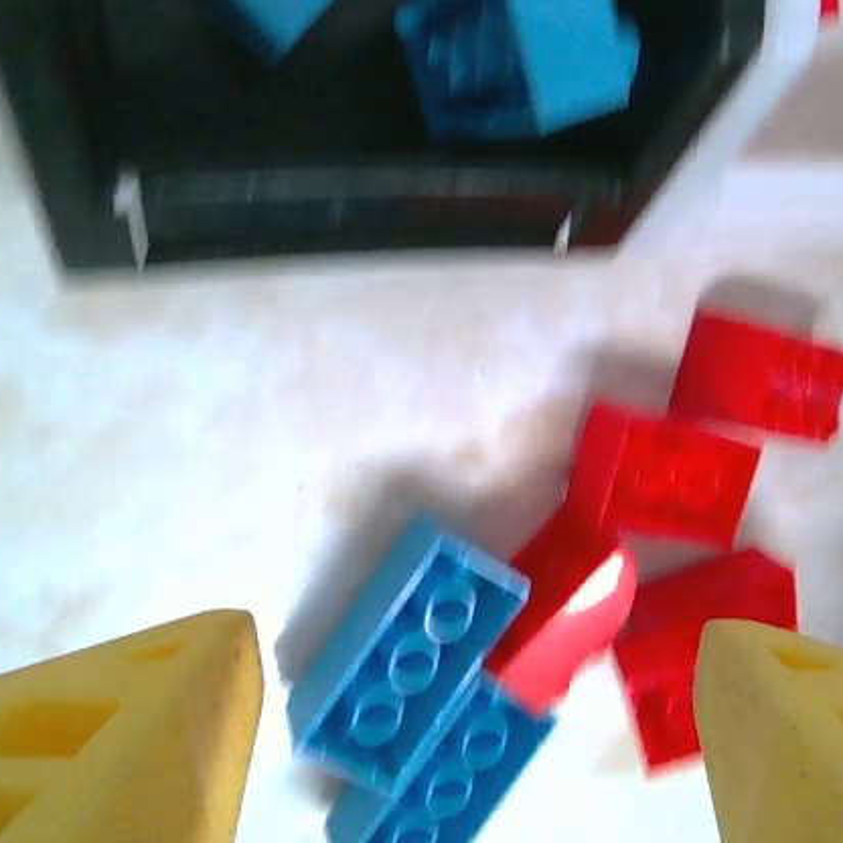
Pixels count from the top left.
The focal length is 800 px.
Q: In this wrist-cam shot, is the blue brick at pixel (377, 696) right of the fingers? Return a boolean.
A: false
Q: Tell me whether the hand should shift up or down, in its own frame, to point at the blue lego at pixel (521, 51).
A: up
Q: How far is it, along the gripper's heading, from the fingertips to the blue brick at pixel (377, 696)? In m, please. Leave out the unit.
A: 0.074
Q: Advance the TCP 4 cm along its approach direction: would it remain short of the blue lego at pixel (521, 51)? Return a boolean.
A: true
